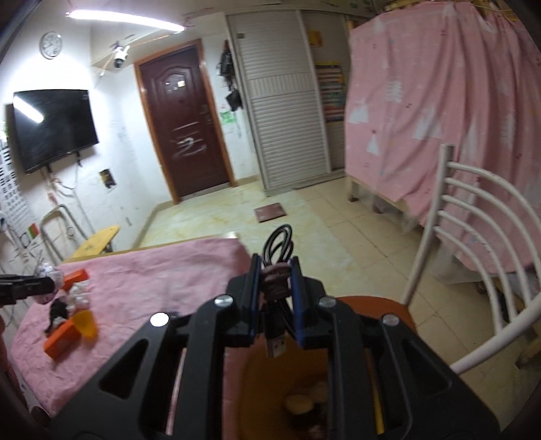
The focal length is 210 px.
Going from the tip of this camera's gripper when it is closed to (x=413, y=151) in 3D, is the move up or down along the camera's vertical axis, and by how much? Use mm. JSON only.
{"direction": "up", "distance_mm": 403}

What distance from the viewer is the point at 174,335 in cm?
6.1

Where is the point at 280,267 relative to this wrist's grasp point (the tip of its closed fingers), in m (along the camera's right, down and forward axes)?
(0.002, -0.008, -0.022)

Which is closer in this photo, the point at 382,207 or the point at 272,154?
the point at 382,207

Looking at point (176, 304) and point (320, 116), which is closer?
point (176, 304)

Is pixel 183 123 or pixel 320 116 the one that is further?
pixel 183 123

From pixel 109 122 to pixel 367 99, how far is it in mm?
2523

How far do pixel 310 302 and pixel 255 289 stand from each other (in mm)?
25

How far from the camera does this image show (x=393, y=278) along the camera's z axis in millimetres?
1003

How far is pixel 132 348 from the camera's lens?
47mm

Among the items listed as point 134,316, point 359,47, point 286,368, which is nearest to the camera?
point 134,316

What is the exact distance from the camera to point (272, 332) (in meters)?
0.092

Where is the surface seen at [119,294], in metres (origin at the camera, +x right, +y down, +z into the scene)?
(-0.243, 0.126, 0.241)

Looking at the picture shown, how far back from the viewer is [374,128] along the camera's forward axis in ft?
4.070

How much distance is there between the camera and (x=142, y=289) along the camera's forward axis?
24.9 centimetres

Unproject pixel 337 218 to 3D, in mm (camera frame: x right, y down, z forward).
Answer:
(513, 36, 1645)

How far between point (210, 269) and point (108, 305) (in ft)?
0.620

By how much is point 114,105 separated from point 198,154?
4.414 feet

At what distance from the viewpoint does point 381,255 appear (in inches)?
46.36

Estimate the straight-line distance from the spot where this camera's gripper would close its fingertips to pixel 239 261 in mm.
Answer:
163

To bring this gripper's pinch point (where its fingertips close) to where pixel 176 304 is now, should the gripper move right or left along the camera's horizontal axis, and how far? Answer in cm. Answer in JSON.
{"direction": "left", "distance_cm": 12.3}

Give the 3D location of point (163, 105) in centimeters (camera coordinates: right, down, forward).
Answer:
(-140.3, -137.1, 210.1)

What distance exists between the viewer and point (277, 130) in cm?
196.3

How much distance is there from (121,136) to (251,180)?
1.826 m

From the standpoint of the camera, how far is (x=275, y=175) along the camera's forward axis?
217.7 cm

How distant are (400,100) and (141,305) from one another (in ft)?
4.786

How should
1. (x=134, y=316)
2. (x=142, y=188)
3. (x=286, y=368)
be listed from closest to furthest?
(x=134, y=316) < (x=286, y=368) < (x=142, y=188)
